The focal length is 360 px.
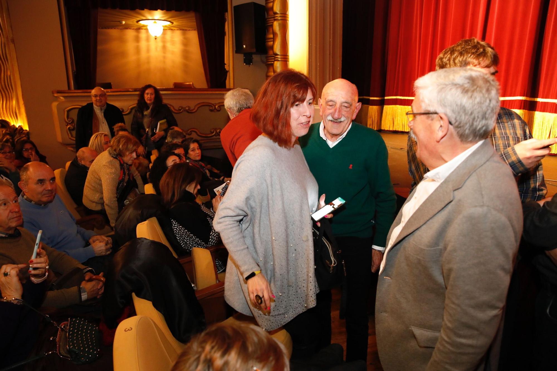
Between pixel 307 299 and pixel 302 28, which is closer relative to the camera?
pixel 307 299

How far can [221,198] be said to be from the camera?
71.2 inches

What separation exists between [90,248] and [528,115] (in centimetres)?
522

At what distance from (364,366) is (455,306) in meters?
0.49

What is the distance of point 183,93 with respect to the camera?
664 cm

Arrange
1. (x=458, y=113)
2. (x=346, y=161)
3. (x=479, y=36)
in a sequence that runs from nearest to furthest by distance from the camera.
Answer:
(x=458, y=113) < (x=346, y=161) < (x=479, y=36)

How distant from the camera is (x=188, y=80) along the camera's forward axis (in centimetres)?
992

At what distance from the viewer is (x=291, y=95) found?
138 cm

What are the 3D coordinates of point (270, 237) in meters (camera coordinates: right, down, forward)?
(-0.03, 0.21, 1.41)

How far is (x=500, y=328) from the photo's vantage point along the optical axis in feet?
3.94

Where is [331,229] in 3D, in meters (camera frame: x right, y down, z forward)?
(0.25, 0.21, 1.66)

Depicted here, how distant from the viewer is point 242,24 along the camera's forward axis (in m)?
6.81

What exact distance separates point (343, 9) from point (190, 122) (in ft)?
12.3

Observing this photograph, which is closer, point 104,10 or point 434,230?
point 434,230

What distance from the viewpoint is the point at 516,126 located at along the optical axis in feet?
5.01

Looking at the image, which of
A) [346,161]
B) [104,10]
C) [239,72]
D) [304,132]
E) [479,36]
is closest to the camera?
[304,132]

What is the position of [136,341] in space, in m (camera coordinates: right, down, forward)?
(-0.38, 0.42, 0.97)

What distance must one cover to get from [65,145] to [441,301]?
6.72m

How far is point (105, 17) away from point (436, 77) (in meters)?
9.95

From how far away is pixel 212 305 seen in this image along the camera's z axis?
2.00 metres

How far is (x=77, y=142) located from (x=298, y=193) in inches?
184

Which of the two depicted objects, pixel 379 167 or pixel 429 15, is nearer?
pixel 379 167

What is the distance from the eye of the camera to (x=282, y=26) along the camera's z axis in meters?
5.80
